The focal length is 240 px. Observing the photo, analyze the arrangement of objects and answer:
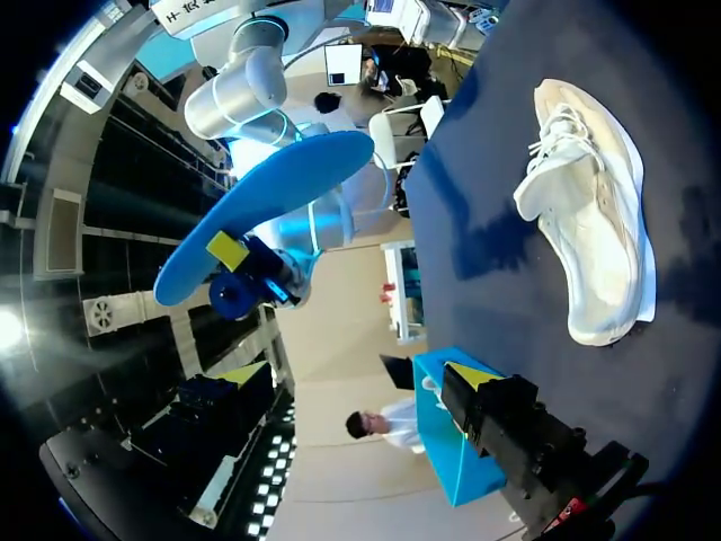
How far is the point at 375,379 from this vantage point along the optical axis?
8.614 feet

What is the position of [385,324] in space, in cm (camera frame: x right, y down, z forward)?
(29.5, 51.2, 250.8)

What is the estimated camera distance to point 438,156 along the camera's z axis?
589mm

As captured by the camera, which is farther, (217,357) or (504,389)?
(217,357)

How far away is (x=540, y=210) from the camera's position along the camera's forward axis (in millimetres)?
158

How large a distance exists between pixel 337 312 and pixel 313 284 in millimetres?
385

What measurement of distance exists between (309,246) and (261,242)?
13.3 cm

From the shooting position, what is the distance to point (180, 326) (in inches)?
130.63

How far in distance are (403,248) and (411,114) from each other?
1.12m

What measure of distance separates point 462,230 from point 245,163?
1639mm

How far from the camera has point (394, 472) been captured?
1.54 m

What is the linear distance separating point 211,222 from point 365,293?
2.28m

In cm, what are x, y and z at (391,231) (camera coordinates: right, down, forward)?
(32.5, -43.6, 228.9)

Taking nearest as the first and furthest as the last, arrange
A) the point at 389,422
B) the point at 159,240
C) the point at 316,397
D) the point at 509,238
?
the point at 509,238 < the point at 389,422 < the point at 316,397 < the point at 159,240

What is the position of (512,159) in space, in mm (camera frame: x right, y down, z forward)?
(261, -198, 307)

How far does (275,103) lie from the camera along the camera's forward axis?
308 millimetres

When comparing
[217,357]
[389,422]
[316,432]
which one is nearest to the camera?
[389,422]

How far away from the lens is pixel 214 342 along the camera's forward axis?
13.633 ft

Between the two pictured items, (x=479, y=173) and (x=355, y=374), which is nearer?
(x=479, y=173)

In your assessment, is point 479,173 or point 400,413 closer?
point 479,173

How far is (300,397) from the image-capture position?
2498 millimetres

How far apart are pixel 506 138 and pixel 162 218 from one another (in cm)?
470.4

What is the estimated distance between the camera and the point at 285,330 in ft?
8.15
